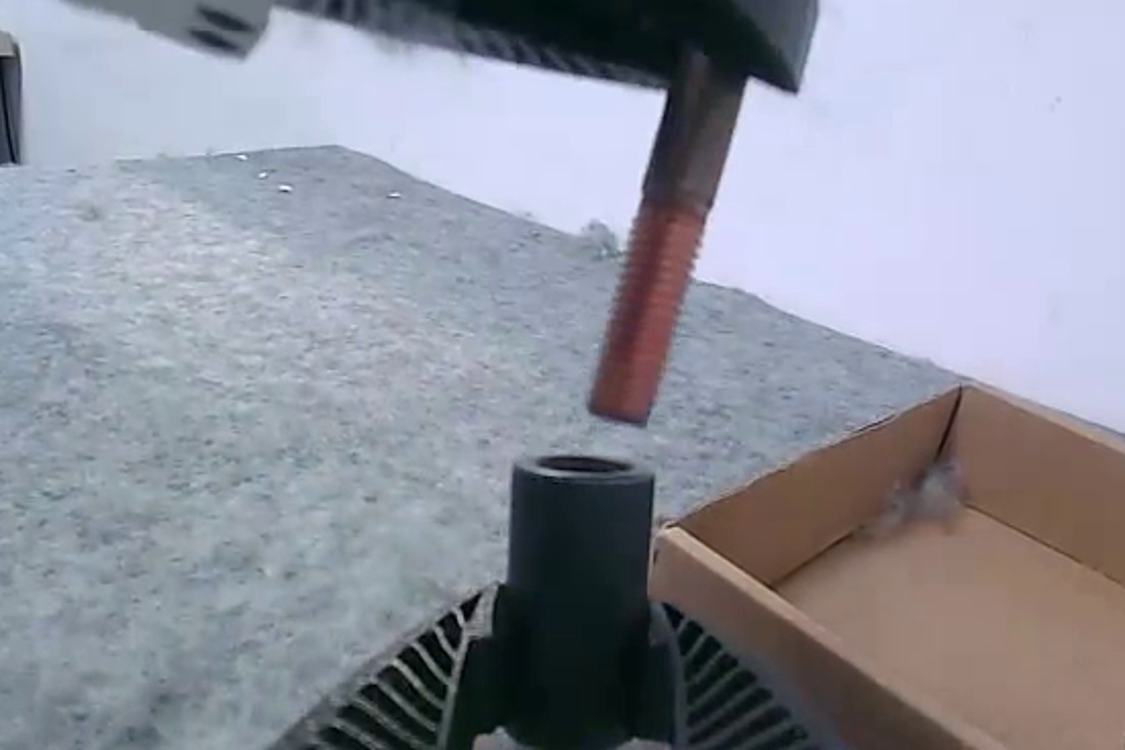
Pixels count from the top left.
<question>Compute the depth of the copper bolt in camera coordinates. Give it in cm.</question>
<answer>roughly 9 cm</answer>
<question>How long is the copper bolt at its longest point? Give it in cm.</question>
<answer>roughly 4 cm</answer>
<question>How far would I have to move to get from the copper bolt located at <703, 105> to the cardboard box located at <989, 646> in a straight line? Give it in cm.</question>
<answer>roughly 21 cm</answer>
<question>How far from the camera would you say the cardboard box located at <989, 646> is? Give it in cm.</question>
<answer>roughly 26 cm</answer>
